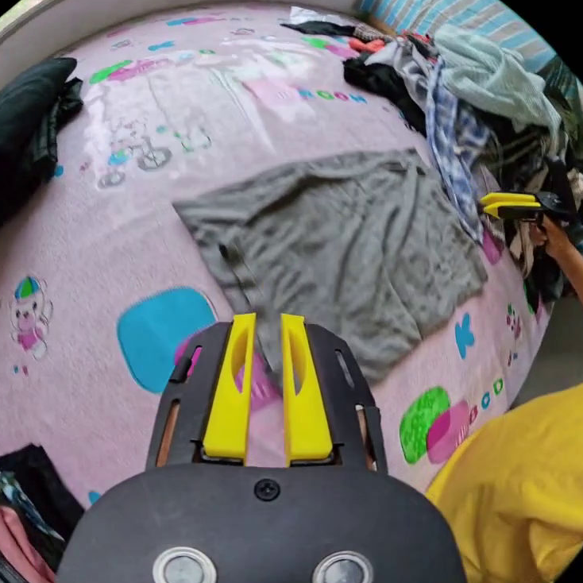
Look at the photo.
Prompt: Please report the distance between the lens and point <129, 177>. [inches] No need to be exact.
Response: That's 14in.

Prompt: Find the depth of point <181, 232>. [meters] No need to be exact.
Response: About 0.35m.

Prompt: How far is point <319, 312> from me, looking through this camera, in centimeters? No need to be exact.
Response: Its depth is about 38cm.

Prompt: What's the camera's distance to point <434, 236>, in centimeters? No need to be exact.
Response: About 50cm from the camera.

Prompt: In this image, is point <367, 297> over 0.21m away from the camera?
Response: Yes.

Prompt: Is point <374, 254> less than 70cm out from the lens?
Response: Yes.

